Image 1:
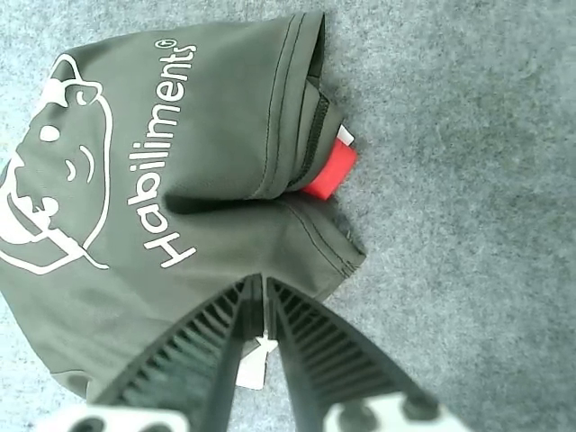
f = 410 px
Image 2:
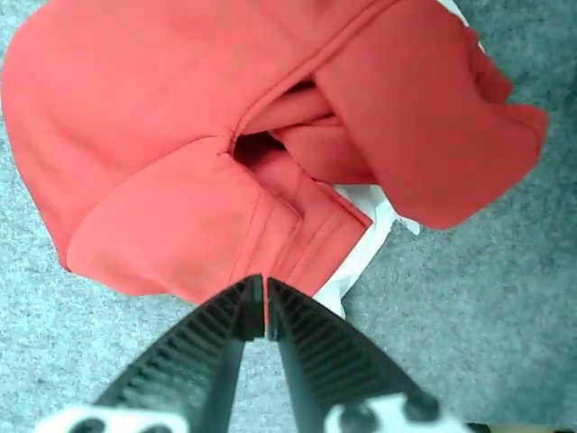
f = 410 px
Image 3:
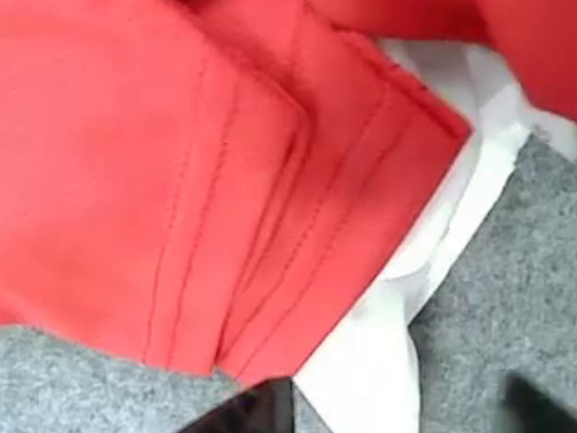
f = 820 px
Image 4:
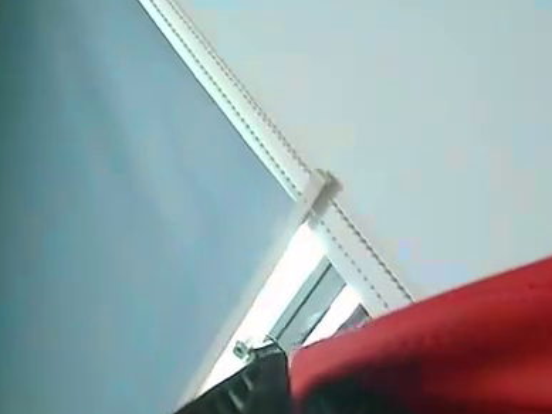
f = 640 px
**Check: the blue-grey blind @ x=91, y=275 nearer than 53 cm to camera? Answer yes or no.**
no

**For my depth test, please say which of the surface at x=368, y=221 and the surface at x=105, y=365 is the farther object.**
the surface at x=105, y=365

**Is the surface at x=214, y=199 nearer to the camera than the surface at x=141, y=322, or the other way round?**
the surface at x=214, y=199

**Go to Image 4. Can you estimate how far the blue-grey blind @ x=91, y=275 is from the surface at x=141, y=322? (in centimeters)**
16.5 cm

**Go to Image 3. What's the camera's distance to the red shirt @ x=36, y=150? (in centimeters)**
15.5 cm

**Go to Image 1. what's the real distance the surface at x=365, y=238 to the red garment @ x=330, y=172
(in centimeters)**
5.3 cm

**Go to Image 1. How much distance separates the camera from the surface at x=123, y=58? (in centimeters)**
22.9 cm

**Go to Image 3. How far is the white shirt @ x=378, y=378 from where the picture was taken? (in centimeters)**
19.6 cm

